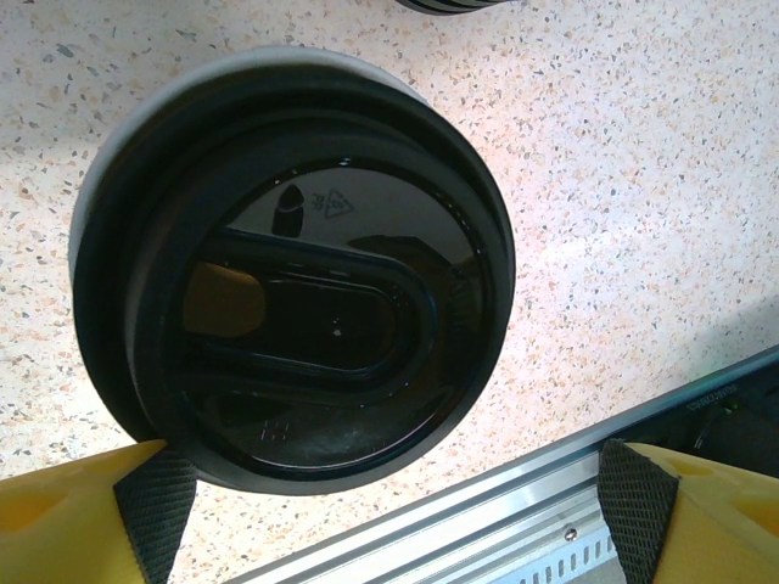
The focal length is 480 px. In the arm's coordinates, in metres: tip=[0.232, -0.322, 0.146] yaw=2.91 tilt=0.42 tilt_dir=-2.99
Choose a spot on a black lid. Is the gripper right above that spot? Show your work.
Black lid: at (318, 330)
Spot straight below the gripper: (376, 434)
Offset right in the picture ≈ -0.011 m
Offset up in the picture ≈ 0.026 m
Picture right, in the arm's axes = (cos(yaw), sin(yaw)) = (cos(2.91), sin(2.91)) = (-0.973, 0.230)
Picture up, in the arm's axes = (-sin(yaw), cos(yaw)) = (-0.230, -0.973)
Move = offset right * picture right + offset up * picture up = -0.011 * (-0.973, 0.230) + 0.026 * (-0.230, -0.973) = (0.005, -0.028) m
New position = tip + move = (0.232, -0.322) + (0.005, -0.028) = (0.237, -0.350) m
Distance to move = sqrt(0.005^2 + (-0.028)^2) = 0.028 m
Lined up (within 0.02 m)? 0.028 >= 0.02, so no
